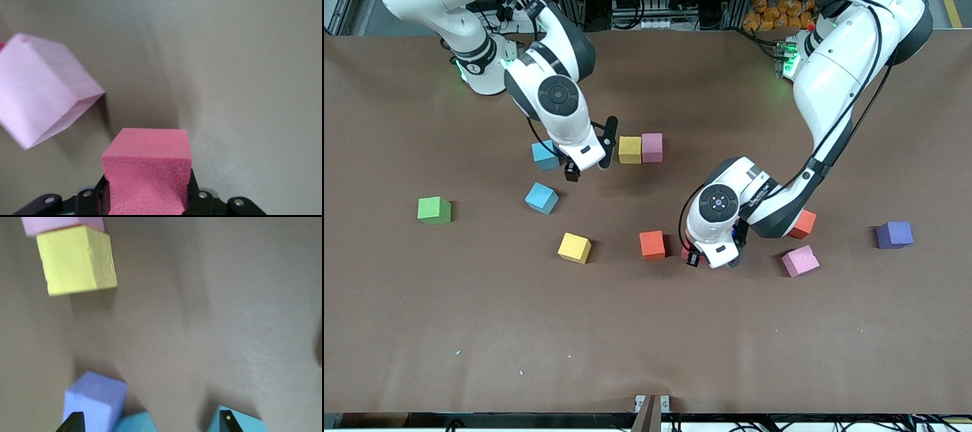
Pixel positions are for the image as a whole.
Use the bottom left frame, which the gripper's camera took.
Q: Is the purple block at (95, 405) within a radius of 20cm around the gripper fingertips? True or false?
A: true
